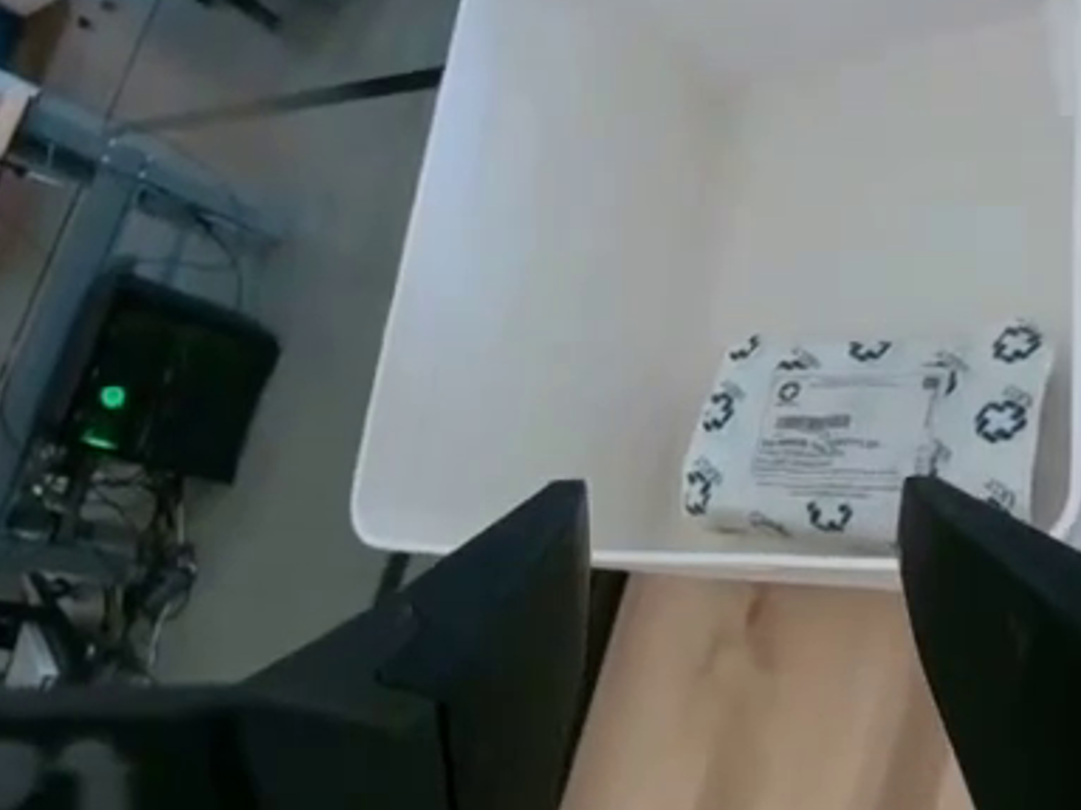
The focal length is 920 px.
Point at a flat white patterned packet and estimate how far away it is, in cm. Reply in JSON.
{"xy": [859, 427], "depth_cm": 45.5}
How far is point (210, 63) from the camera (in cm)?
382.4
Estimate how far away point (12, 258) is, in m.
2.532
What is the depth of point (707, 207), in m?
0.600
